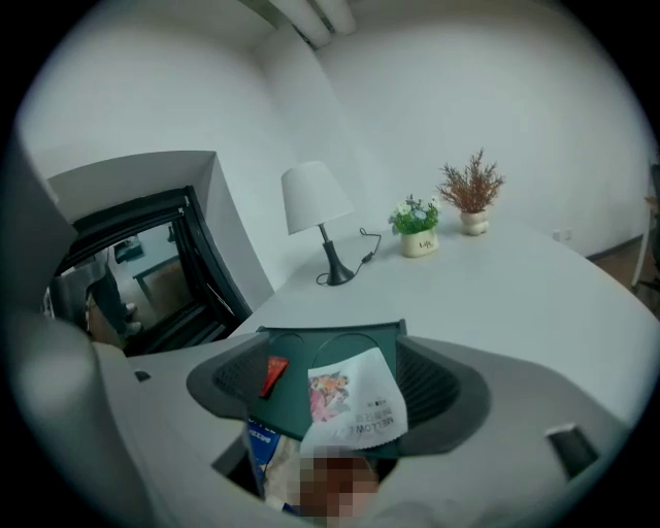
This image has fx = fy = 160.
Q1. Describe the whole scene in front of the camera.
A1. A white table stands against plain white walls, with a lamp and two potted plants on it. In the foreground, the dark gripper is over a dark green surface with a white printed packet and a small red item. A dark-framed window or glass panel is on the left.

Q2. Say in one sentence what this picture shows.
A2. A wide-angle view past a gripper shows packets on a dark green surface, with a white table holding a lamp and two potted plants behind.

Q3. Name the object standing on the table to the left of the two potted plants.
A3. A table lamp

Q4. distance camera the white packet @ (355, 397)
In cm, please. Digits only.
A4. 10.9

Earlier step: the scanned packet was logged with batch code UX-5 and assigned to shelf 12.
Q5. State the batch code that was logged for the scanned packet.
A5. The batch code logged was UX-5.

